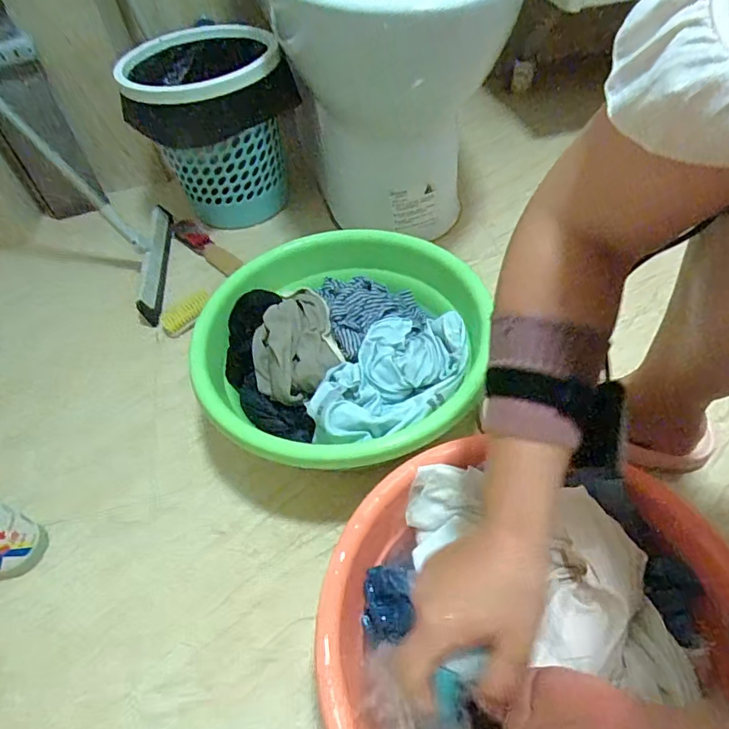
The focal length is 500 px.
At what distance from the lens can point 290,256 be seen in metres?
0.702

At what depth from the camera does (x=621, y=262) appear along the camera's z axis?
32.0 cm

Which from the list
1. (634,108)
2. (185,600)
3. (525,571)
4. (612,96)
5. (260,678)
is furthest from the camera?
(185,600)

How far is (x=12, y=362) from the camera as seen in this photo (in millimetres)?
758

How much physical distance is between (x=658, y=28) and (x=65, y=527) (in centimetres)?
71.6

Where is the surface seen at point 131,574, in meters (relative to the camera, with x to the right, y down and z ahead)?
(-0.262, 0.237, 0.559)

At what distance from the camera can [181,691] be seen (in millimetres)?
481

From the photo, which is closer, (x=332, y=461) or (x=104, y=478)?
(x=332, y=461)

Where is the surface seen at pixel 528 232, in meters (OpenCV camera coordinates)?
(0.114, -0.092, 0.346)

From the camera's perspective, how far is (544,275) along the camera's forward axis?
0.336m

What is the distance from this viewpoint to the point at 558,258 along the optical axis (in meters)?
0.332

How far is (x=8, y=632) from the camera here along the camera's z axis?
524 mm

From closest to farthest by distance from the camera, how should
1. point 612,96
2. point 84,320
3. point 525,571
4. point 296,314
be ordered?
point 612,96, point 525,571, point 296,314, point 84,320

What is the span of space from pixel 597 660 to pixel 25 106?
3.778ft

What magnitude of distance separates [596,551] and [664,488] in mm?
243

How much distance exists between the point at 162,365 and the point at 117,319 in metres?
0.126

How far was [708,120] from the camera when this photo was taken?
0.199 metres

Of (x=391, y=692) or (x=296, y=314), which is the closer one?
(x=391, y=692)

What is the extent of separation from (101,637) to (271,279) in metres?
0.471

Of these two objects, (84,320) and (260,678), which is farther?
(84,320)

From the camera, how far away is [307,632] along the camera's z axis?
0.505 metres

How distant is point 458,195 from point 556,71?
25.6cm

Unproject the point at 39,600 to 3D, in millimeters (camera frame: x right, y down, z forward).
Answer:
(-357, 259, 545)
